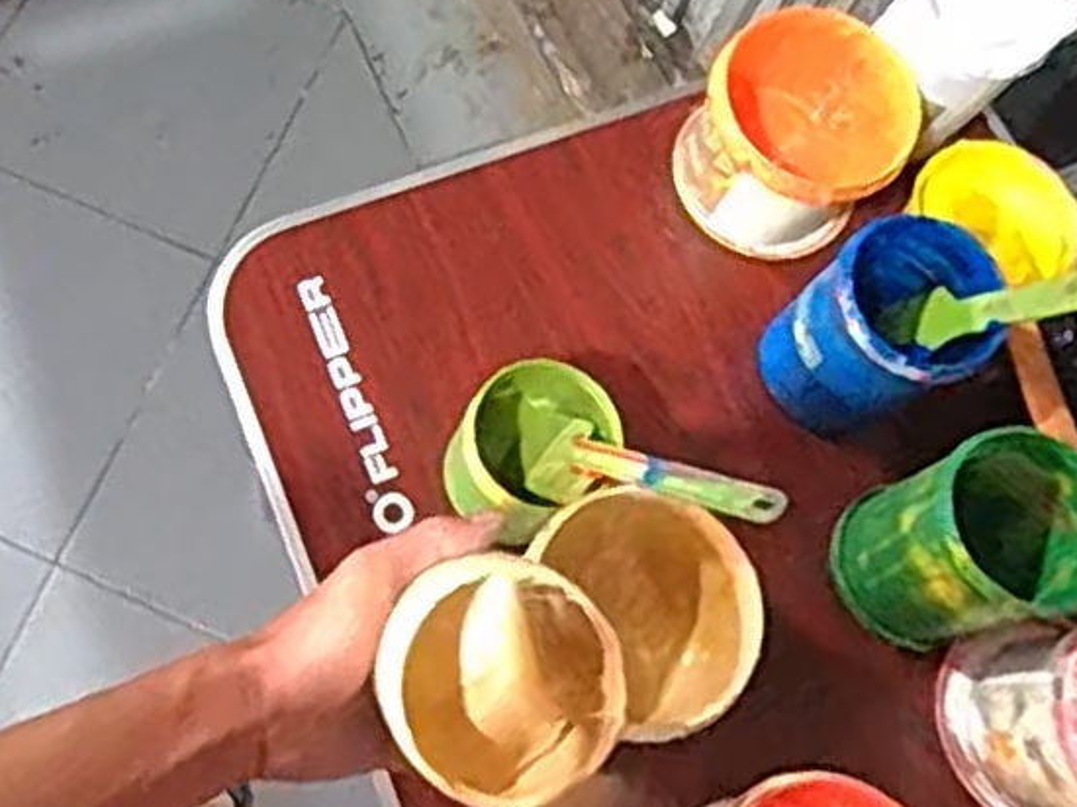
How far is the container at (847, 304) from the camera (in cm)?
81.2
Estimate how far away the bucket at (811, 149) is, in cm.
86.1
